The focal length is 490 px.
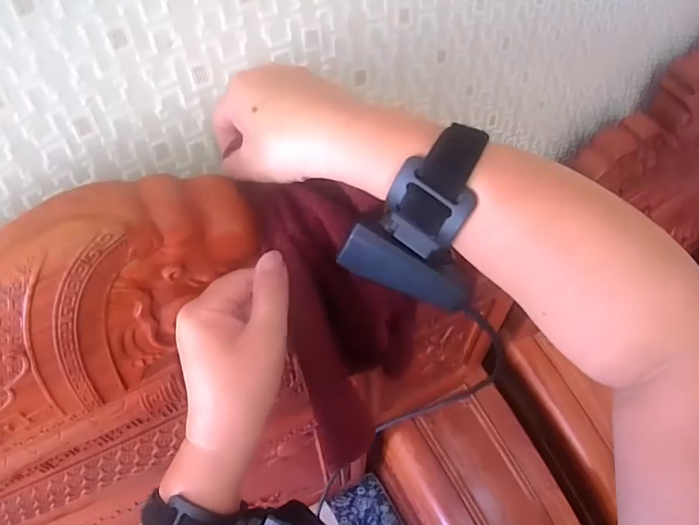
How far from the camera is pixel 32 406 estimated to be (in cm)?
25.2

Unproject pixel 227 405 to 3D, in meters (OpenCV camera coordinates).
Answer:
(-0.062, 0.073, 0.238)

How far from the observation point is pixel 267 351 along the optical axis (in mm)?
252

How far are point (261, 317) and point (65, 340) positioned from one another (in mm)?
111

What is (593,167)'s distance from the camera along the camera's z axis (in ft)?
1.682

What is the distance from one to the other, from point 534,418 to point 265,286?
0.666 m

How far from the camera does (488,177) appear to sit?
0.203 metres

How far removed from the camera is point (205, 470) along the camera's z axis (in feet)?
0.750

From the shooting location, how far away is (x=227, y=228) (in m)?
0.261

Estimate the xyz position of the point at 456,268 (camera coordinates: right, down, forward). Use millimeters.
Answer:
(59, 2, 264)

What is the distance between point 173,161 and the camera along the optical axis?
1.014 ft

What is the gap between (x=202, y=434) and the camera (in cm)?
23.6

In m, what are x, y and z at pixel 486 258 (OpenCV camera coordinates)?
(0.062, -0.003, 0.215)

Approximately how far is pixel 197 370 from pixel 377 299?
0.118 meters

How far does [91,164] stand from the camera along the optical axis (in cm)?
27.1
